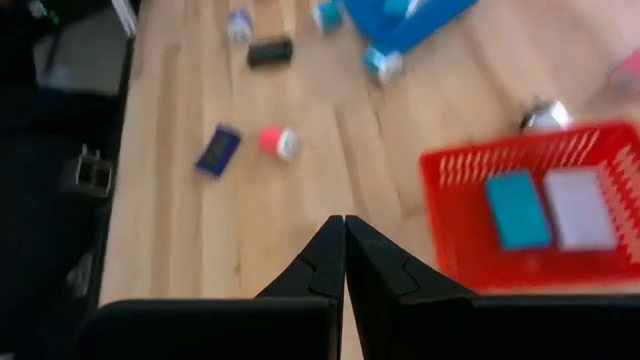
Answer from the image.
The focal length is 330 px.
Based on the photo, the length of the teal block @ [517, 209] is estimated at 2.5 in.
From the image, the width of the teal block @ [517, 209] is estimated at 1.5 in.
Along its longest axis, the pale block @ [579, 206] measures 2.5 in.
